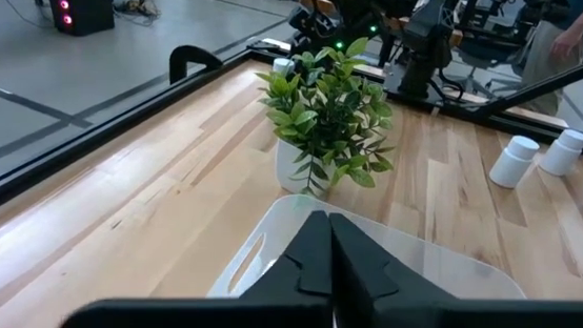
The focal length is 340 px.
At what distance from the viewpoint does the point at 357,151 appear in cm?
35.4

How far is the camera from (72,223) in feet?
1.09

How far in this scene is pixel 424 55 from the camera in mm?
656

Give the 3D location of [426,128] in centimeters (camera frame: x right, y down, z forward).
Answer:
(24.8, -6.5, 62.1)

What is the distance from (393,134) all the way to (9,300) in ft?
1.74

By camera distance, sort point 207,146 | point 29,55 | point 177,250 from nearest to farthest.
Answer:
point 177,250 < point 207,146 < point 29,55

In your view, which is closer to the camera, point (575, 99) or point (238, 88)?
point (238, 88)

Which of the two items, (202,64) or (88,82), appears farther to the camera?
(88,82)

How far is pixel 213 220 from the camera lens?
36.1 cm

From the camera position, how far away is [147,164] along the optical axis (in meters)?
0.42

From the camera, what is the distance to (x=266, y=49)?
0.79m

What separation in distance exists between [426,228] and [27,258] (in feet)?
1.32

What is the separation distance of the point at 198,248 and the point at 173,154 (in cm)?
16.3

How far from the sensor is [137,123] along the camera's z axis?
1.603ft

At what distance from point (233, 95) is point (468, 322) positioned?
1.980 ft

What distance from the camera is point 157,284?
0.29 m

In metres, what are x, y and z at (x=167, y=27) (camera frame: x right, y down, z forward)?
(-1.314, -1.449, 3.675)

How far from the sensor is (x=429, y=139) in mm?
587

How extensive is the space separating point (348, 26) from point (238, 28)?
147.32 inches

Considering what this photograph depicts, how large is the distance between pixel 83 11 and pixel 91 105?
4.950 feet

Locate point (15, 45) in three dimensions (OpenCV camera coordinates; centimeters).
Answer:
(-219.5, -94.0, 276.1)

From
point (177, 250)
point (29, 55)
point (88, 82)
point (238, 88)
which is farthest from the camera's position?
point (29, 55)

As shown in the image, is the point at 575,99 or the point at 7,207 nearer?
the point at 7,207
